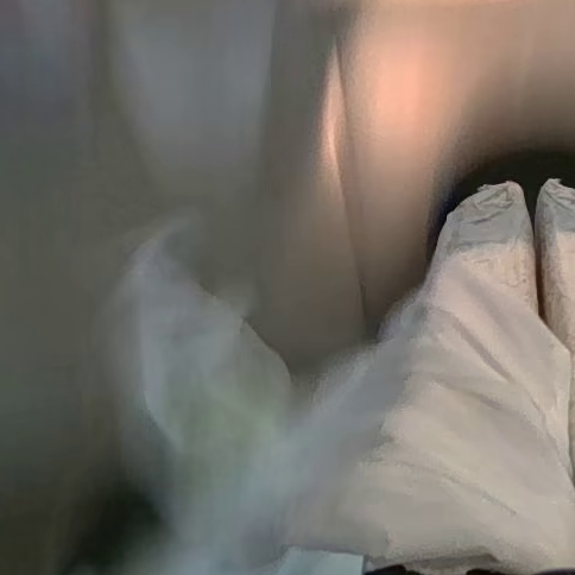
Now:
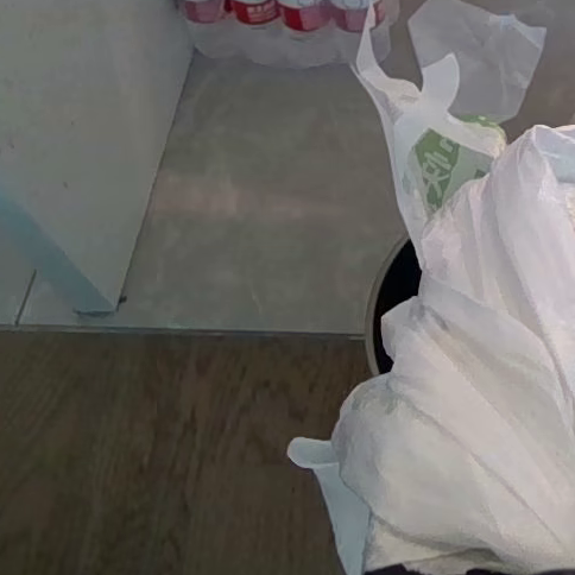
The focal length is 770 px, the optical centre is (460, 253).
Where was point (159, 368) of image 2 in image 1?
out of view
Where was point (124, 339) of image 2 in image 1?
out of view
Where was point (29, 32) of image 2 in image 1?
out of view
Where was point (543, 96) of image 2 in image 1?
[278, 122]
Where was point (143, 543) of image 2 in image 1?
out of view
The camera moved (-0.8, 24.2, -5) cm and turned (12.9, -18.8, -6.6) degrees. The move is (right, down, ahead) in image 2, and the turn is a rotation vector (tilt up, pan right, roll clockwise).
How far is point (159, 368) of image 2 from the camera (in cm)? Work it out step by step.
In image 1: out of view, so can't triangulate
Depth by eye ≈ 77.9 cm
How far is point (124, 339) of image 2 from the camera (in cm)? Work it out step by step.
In image 1: out of view, so can't triangulate
Depth by eye ≈ 79.7 cm
